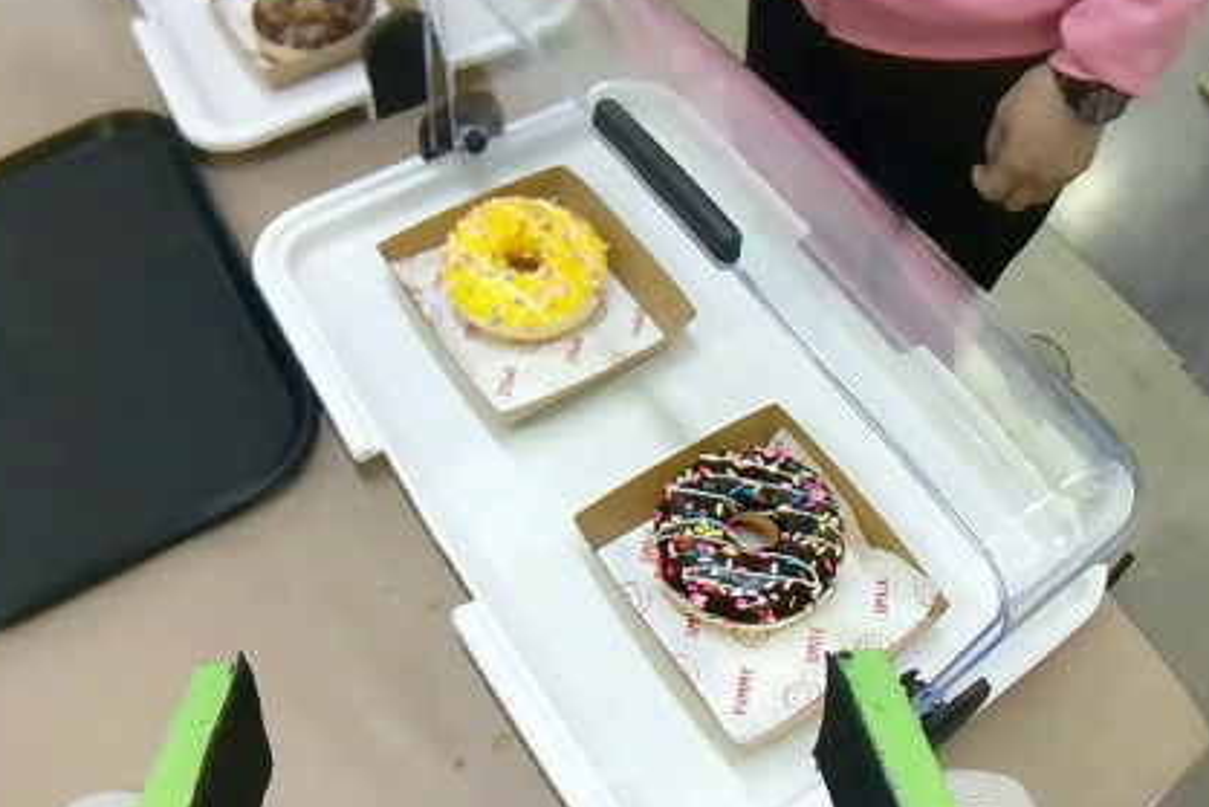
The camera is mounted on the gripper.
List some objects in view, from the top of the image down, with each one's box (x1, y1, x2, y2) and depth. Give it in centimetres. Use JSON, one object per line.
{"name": "cardboard food tray", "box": [379, 165, 694, 425], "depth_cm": 60.8}
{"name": "yellow frosted donut", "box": [443, 197, 607, 341], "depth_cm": 60.2}
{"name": "cardboard food tray", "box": [576, 405, 949, 749], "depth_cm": 51.4}
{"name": "chocolate sprinkle donut", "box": [654, 448, 845, 625], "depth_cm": 49.0}

